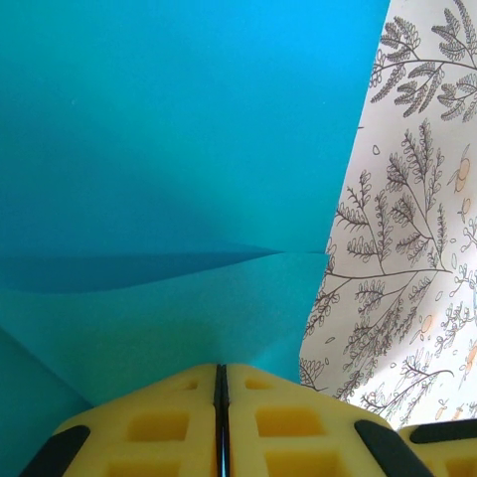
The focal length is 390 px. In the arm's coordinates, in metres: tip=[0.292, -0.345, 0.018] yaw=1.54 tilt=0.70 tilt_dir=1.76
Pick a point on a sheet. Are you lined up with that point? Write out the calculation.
Sheet: pixel (449, 249)
Where the gripper would land if lowered vertically: (215, 376)
Gap right in the image ≈ 0.129 m
Gap up in the image ≈ 0.004 m
Image right, in the arm's axes = (cos(yaw), sin(yaw)) = (cos(1.54), sin(1.54)) = (0.031, 1.000)
Image up, in the arm's axes = (-sin(yaw), cos(yaw)) = (-1.000, 0.031)
Move = gap right · image right + gap up · image up = 0.129 · (0.031, 1.000) + 0.004 · (-1.000, 0.031) = (0.000, 0.129) m
Target = tip + move = (0.292, -0.345) + (0.000, 0.129) = (0.292, -0.216) m
Distance to move = √(0.000² + 0.129²) = 0.129 m
Lined up (within 0.02 m)? 0.129 ≥ 0.02, so no
